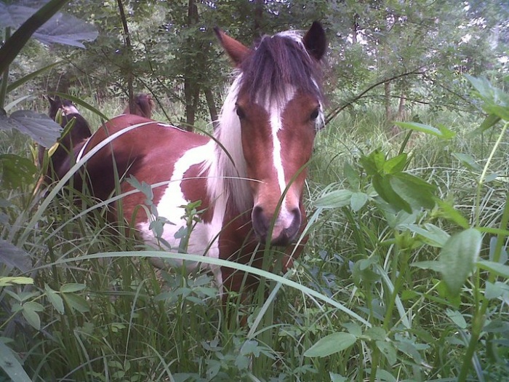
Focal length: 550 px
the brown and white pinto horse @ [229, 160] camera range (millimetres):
1889
